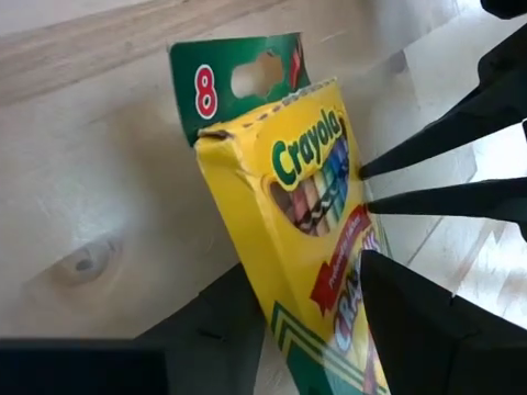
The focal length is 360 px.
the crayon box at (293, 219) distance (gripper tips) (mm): 30
